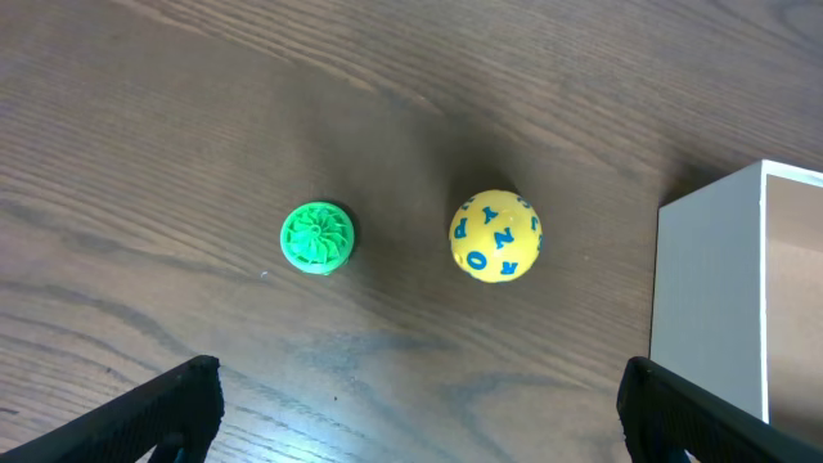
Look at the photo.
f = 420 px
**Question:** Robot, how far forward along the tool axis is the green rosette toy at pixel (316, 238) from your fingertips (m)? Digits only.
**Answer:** 0.190

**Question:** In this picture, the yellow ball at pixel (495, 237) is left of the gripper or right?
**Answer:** right

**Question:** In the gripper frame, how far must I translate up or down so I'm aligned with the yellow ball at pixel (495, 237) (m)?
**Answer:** 0.050 down

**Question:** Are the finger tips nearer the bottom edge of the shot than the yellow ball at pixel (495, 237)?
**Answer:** yes

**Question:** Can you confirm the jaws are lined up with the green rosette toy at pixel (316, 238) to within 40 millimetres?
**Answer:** no

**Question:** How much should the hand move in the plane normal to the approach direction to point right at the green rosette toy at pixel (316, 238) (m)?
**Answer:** 0.068 to the left and 0.061 down

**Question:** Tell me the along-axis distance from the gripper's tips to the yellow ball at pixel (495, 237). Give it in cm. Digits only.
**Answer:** 17.0

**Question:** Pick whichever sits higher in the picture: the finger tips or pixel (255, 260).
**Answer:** pixel (255, 260)

